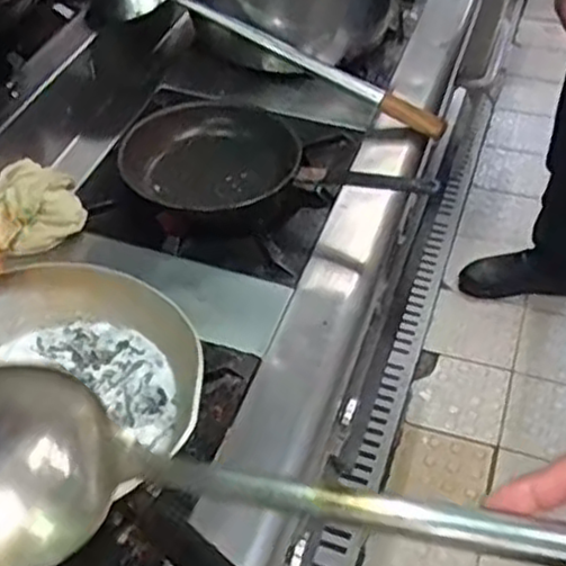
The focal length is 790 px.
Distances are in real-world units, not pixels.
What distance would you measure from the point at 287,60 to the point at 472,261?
1.035 metres

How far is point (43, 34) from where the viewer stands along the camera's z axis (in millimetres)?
1051

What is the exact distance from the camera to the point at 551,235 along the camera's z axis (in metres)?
1.815

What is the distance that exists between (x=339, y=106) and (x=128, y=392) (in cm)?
53.9

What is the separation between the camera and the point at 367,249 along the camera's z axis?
3.066ft

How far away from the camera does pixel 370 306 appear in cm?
94.1

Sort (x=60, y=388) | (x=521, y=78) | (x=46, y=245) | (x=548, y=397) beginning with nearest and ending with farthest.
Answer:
(x=60, y=388) → (x=46, y=245) → (x=548, y=397) → (x=521, y=78)

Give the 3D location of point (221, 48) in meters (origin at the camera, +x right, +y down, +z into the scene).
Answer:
(-0.090, -0.341, 1.150)

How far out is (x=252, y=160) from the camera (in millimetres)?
970

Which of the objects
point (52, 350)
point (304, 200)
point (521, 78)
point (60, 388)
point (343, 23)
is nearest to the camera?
point (60, 388)

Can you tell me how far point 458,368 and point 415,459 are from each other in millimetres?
269

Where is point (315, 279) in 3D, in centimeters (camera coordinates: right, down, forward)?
(3.6, -0.4, 87.0)

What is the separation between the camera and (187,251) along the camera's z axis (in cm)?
90.2

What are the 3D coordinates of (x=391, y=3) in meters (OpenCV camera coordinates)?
(0.148, -0.383, 1.085)

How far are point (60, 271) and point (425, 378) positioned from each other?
3.774 ft

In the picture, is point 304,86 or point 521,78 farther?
point 521,78

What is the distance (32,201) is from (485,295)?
51.24 inches

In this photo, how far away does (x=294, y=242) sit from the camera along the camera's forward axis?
0.908 meters

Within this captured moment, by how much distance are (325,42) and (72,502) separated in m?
0.817

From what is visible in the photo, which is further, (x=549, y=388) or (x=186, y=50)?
(x=549, y=388)

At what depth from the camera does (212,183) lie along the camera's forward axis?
96.2 cm

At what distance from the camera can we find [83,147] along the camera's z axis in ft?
3.709

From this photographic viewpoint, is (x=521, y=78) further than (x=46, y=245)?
Yes
